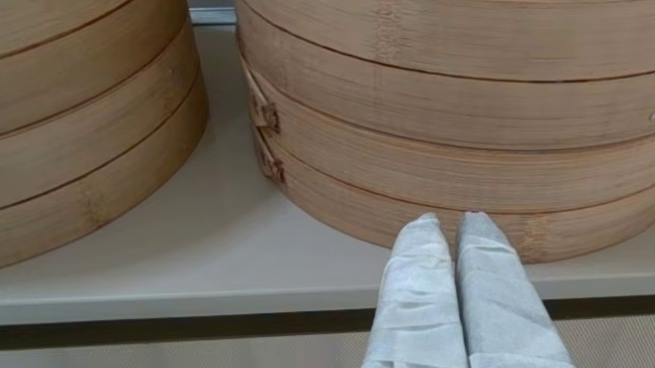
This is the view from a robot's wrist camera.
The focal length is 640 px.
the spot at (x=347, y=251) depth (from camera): 330 mm
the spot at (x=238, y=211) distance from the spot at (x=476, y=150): 140 mm
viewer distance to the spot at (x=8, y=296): 323 mm
